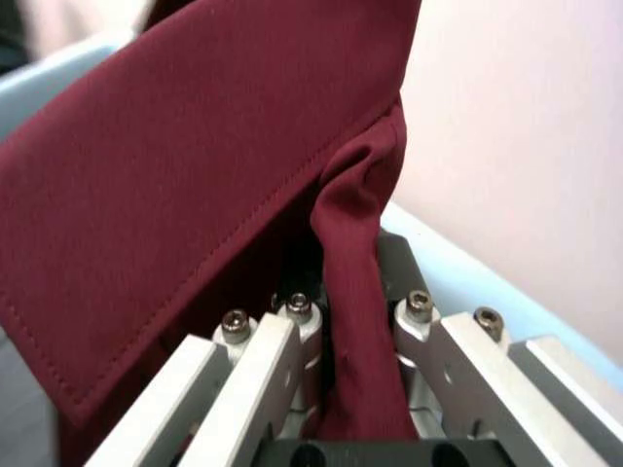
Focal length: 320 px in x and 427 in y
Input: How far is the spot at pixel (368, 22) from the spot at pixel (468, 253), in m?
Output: Roughly 0.638 metres.
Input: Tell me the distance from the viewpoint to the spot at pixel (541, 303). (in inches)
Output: Roughly 23.2 inches.
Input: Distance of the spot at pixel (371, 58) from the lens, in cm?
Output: Roughly 12.5 centimetres.
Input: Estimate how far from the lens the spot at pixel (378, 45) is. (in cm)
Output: Roughly 12.5 centimetres.
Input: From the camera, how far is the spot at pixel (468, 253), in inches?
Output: Roughly 26.3 inches.
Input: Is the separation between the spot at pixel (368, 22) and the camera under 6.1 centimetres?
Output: No.
